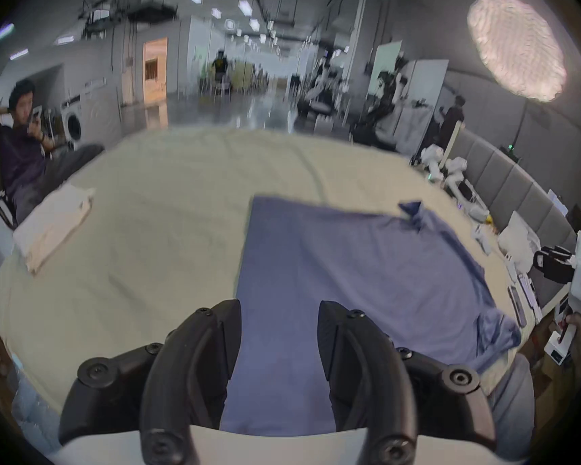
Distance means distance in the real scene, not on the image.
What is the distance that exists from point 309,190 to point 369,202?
182 millimetres

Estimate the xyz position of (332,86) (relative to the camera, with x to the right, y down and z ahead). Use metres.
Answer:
(0.906, -3.026, 3.160)

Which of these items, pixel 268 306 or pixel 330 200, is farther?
pixel 330 200

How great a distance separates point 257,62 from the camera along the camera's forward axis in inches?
174.67

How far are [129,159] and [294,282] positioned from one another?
738 millimetres

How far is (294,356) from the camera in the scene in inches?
8.72

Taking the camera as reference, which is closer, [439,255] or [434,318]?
[434,318]

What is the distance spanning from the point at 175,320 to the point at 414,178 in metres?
1.033

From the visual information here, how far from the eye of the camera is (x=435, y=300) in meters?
0.315

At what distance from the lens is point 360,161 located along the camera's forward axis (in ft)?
2.523

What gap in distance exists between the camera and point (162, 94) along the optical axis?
4.308 m

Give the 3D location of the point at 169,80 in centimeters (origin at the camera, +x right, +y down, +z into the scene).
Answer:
(-387.9, -489.0, 403.8)

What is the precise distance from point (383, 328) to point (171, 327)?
31.8cm

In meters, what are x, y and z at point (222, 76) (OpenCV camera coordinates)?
(-2.010, -4.719, 4.275)

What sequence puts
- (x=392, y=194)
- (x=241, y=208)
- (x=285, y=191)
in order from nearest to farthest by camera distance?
1. (x=241, y=208)
2. (x=285, y=191)
3. (x=392, y=194)

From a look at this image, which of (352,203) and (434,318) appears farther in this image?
(352,203)

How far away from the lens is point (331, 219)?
436mm

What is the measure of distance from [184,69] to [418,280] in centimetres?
716.5

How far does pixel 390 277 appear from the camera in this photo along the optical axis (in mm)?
343

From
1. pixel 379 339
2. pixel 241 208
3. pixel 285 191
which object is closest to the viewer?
pixel 379 339

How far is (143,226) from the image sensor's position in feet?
1.048

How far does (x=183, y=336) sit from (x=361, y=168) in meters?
0.788

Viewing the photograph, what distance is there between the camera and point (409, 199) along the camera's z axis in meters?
0.602
